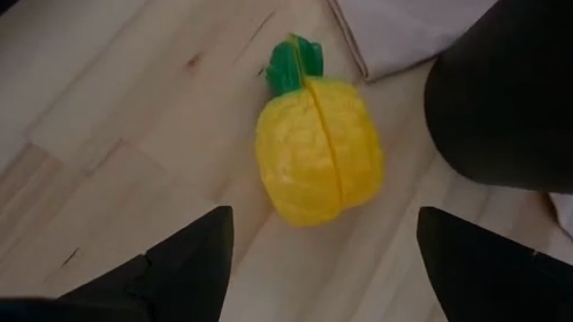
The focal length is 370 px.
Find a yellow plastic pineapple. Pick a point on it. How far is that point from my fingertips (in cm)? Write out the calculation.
Where the fingertips would meet: pixel (328, 228), depth: about 11.0 cm
Yellow plastic pineapple: pixel (318, 148), depth: about 12.7 cm
Ahead = object depth - fingertip depth = 12.7 - 11.0 = 1.7 cm
Right of the fingertips: about -0.2 cm
Down from the fingertips: about -2.4 cm
Straight-line distance = sqrt(ahead^2 + right^2 + down^2) = sqrt(1.7^2 + (-0.2)^2 + (-2.4)^2) = 2.9 cm
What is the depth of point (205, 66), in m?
0.159
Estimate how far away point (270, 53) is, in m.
0.170
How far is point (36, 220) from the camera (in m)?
0.132
